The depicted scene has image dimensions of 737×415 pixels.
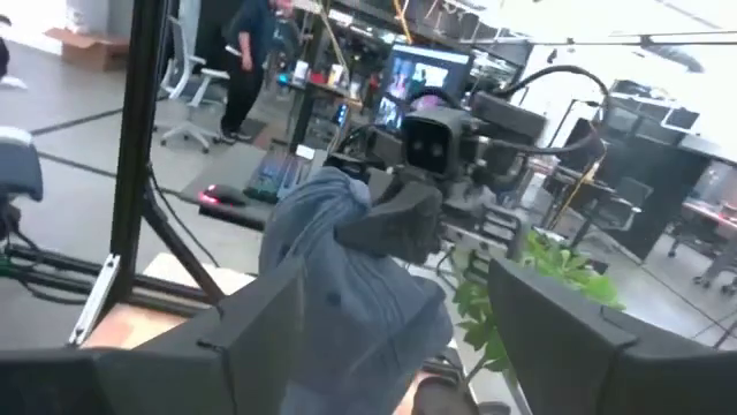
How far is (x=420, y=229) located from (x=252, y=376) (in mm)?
216

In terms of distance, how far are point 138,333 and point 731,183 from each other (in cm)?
570.9

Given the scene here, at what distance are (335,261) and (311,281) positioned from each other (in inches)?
0.78

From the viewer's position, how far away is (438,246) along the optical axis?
283 millimetres

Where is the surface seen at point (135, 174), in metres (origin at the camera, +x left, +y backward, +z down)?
(0.387, -0.621, -0.060)

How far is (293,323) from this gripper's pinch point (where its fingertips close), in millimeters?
36

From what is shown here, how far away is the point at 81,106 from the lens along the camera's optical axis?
379.0cm

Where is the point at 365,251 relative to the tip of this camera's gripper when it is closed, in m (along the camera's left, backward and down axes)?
(0.010, -0.144, 0.010)

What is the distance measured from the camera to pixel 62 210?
2.29m

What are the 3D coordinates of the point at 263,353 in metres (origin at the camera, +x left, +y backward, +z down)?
(0.019, -0.070, 0.027)

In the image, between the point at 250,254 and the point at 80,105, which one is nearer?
the point at 250,254

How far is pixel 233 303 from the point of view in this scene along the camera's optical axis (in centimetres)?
7.2

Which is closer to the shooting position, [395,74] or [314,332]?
[314,332]

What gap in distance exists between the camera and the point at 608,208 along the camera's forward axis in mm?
4895

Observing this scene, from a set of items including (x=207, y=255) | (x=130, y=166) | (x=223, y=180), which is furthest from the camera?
(x=223, y=180)

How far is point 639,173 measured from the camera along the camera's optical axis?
4659mm

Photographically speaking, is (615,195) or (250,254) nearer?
(250,254)

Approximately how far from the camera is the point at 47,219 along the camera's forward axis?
2.17m

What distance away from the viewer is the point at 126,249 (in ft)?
2.22

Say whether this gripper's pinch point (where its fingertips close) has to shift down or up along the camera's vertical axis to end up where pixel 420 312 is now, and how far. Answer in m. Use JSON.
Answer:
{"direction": "down", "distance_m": 0.050}

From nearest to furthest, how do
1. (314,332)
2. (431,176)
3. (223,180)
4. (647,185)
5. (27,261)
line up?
(314,332) → (431,176) → (27,261) → (223,180) → (647,185)

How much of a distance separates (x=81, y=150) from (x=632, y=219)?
607.6 centimetres

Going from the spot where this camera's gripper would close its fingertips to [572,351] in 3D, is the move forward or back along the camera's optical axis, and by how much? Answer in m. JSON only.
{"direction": "back", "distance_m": 0.039}

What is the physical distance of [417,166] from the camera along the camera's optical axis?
1.002ft

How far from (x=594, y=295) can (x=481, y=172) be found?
0.29m

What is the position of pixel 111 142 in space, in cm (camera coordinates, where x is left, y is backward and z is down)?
(228.8, -331.7, -61.3)

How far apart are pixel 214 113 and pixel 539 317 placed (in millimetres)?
4900
